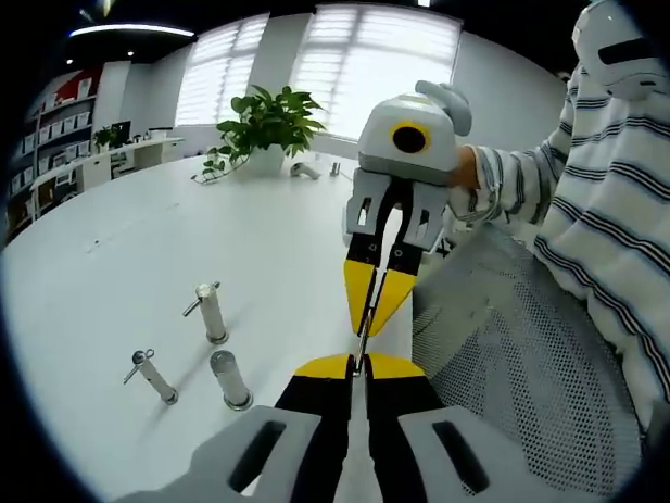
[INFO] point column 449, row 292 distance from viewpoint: 29.6 cm.
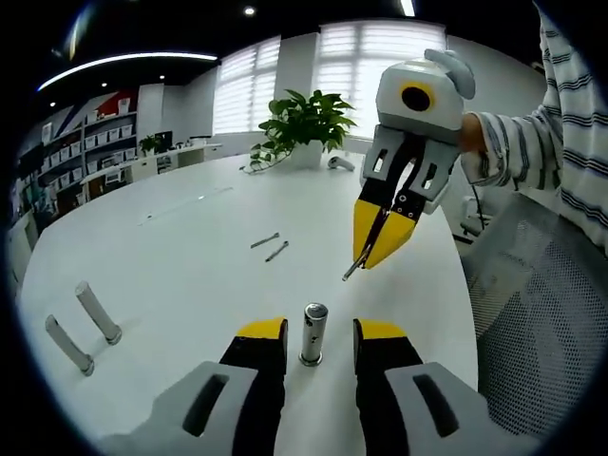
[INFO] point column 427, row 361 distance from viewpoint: 13.1 cm.
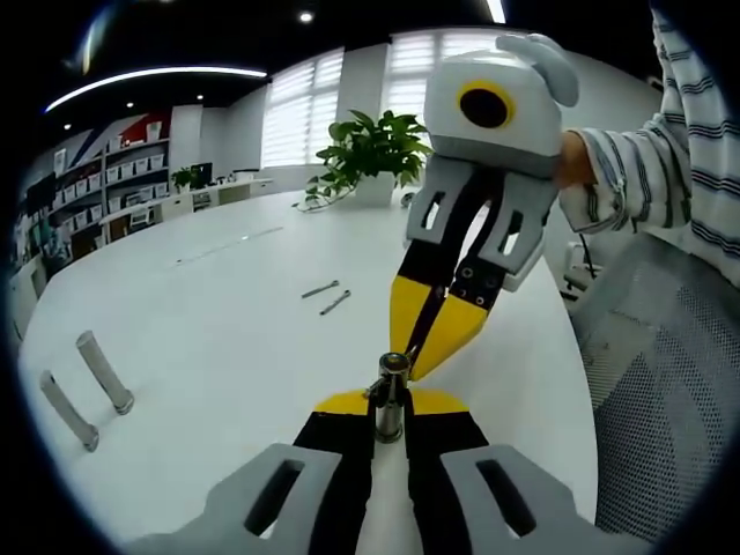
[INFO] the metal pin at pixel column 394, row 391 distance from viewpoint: 9.8 cm.
